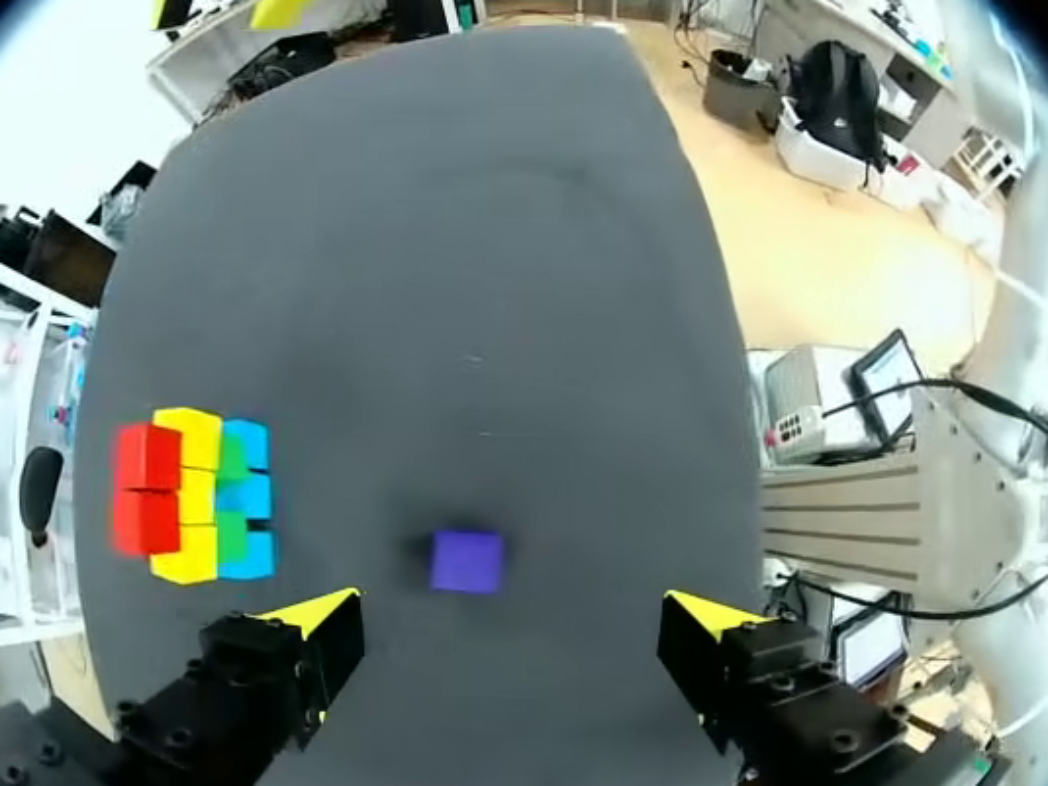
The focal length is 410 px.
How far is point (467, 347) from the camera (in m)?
0.247
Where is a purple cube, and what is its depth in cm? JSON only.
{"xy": [467, 561], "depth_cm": 19.9}
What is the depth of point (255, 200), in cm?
29.4
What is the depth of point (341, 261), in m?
0.268
